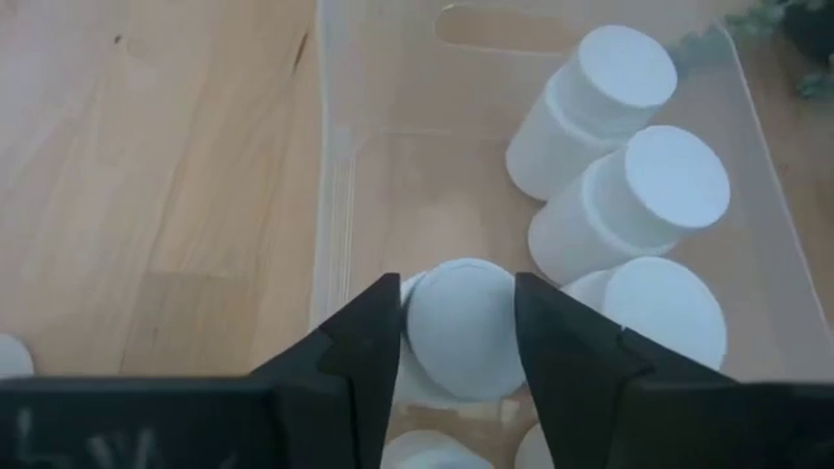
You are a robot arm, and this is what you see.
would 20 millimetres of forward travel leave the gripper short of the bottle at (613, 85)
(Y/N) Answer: Y
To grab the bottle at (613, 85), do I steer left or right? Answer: right
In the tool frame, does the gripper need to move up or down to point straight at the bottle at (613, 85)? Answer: up
